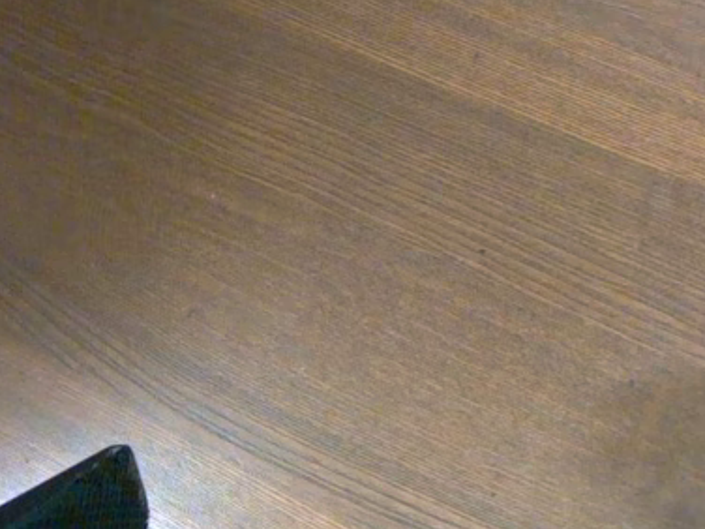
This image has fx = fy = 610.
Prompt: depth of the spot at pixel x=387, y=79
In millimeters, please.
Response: 413 millimeters.

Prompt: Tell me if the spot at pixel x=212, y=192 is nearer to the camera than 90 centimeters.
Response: Yes.

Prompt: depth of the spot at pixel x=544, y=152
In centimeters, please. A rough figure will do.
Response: 38 centimeters.

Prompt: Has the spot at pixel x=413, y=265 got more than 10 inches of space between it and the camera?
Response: Yes.

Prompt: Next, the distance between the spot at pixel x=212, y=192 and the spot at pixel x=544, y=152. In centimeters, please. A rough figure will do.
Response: 23 centimeters.

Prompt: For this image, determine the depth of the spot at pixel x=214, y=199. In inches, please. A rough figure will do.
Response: 17 inches.

